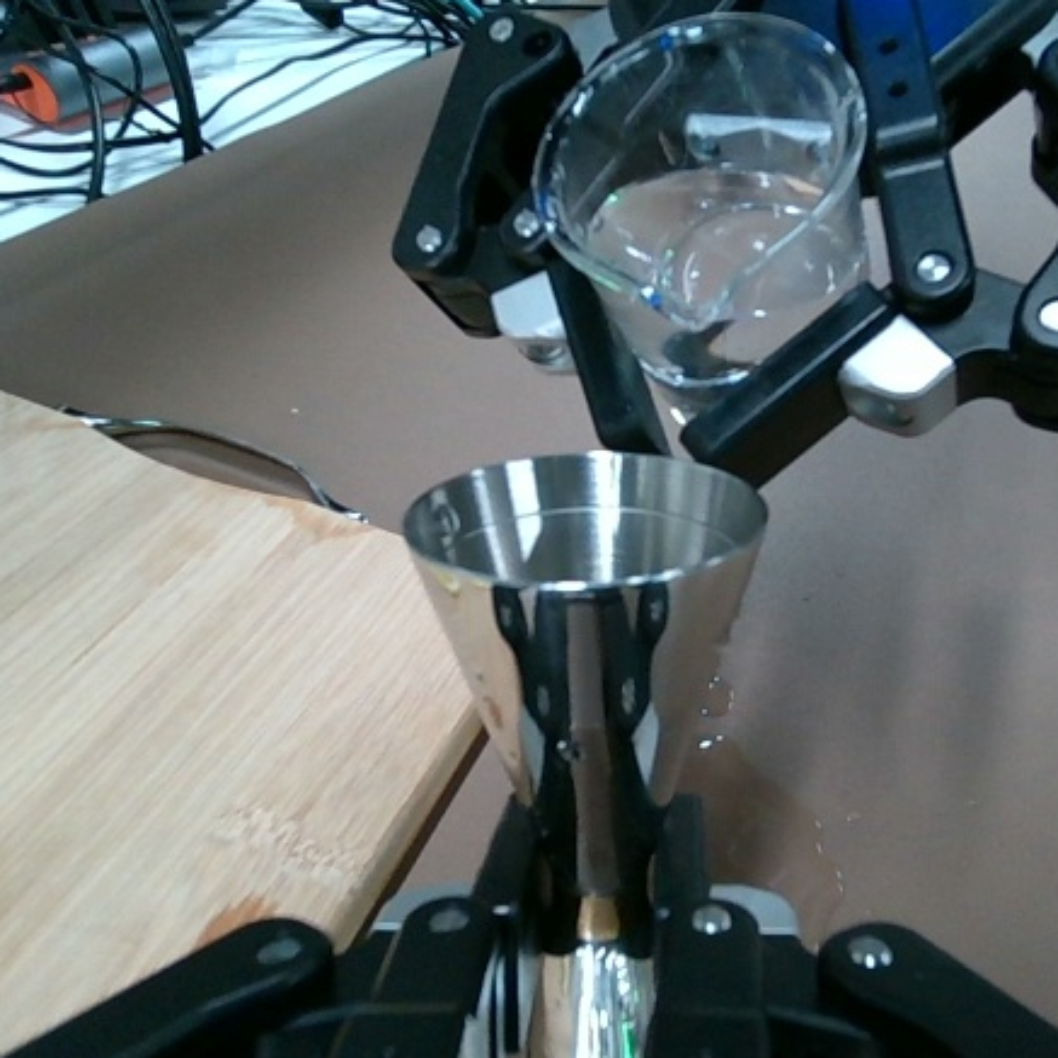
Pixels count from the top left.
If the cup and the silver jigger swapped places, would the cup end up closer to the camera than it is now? Yes.
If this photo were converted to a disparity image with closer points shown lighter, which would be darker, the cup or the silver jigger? The cup.
